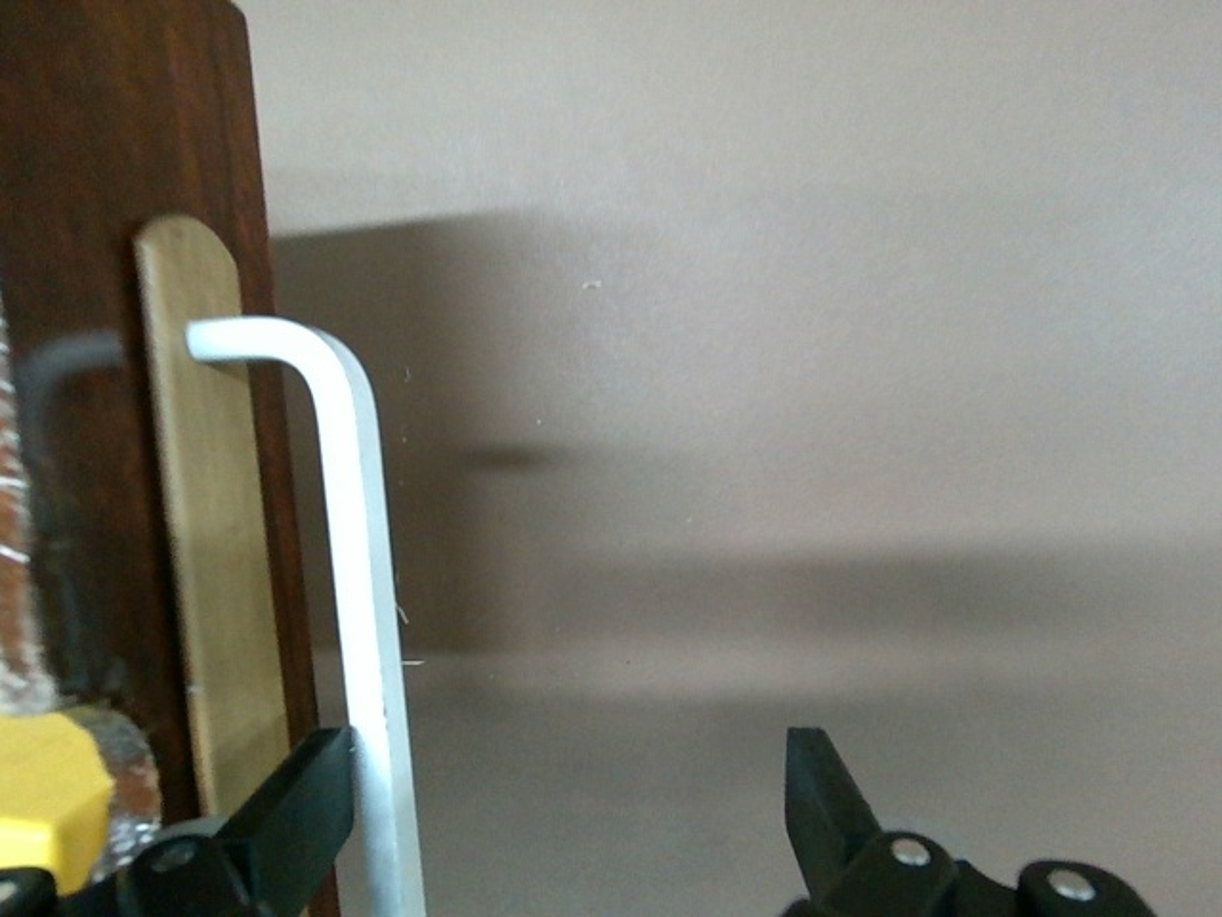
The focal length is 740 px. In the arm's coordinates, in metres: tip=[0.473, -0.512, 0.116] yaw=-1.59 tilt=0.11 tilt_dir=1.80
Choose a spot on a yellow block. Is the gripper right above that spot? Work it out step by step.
Yellow block: pixel (58, 784)
Going straight down, the gripper lands at: (625, 591)
Error right in the picture: about -0.086 m
Error up in the picture: about 0.010 m (measured parallel to the ground, though from here the point appears below the landing spot)
Picture right, in the arm's axes = (cos(yaw), sin(yaw)) = (cos(-1.59), sin(-1.59)) = (-0.019, -1.000)
Picture up, in the arm's axes = (-sin(yaw), cos(yaw)) = (1.000, -0.019)
Move = error right * picture right + error up * picture up = -0.086 * (-0.019, -1.000) + 0.010 * (1.000, -0.019) = (0.012, 0.086) m
New position = tip + move = (0.473, -0.512) + (0.012, 0.086) = (0.485, -0.426) m
Distance to move = sqrt(0.012^2 + 0.086^2) = 0.087 m
Lined up (within 0.02 m)? 0.087 >= 0.02, so no
